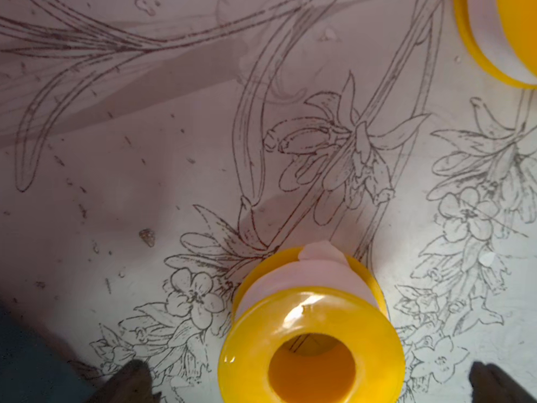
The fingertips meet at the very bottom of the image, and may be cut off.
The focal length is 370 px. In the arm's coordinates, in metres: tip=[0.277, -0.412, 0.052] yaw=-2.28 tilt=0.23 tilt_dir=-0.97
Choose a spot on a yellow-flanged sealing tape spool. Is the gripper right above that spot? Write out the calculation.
Yellow-flanged sealing tape spool: at (340, 398)
Where the gripper would land: (308, 297)
Gap right in the image ~ 0.009 m
Gap up in the image ~ -0.018 m
Image right, in the arm's axes = (cos(yaw), sin(yaw)) = (cos(-2.28), sin(-2.28)) = (-0.651, -0.759)
Image up, in the arm's axes = (-sin(yaw), cos(yaw)) = (0.759, -0.651)
Move = gap right * image right + gap up * image up = 0.009 * (-0.651, -0.759) + (-0.018) * (0.759, -0.651) = (-0.020, 0.005) m
Target = tip + move = (0.277, -0.412) + (-0.020, 0.005) = (0.257, -0.407) m
Length of the move = sqrt((-0.020)**2 + 0.005**2) = 0.021 m
Lined up (within 0.02 m)? 0.021 >= 0.02, so no
